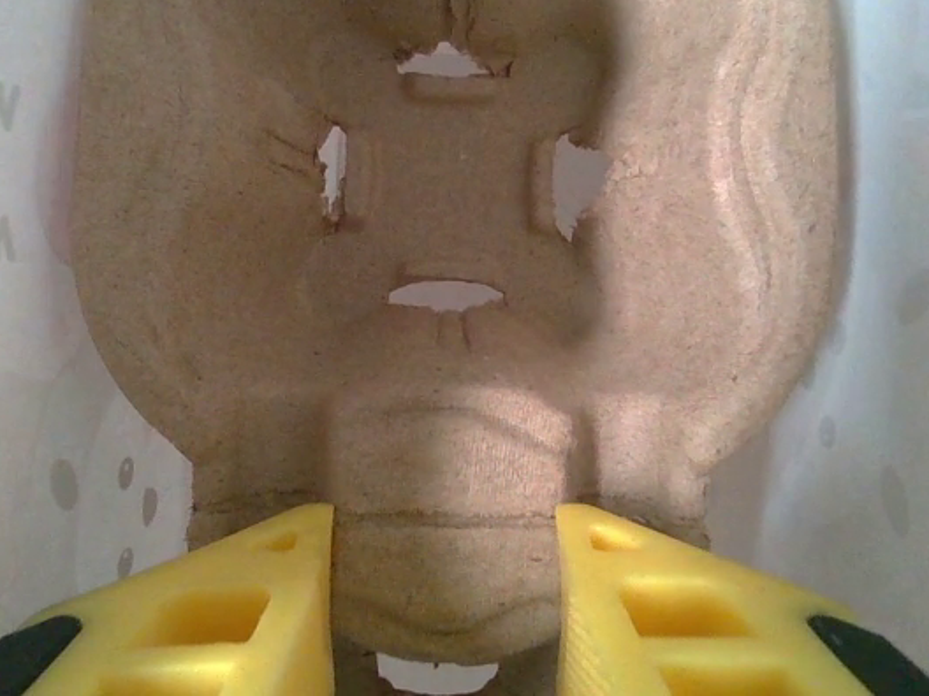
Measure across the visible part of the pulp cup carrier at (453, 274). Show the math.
Actual size ≈ 10.1 cm
Edges: (76, 274), (838, 274)
Apparent size = 838 − 76 = 762 px
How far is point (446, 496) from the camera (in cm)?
8.9
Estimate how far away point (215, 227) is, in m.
0.100
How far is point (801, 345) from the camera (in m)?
0.092
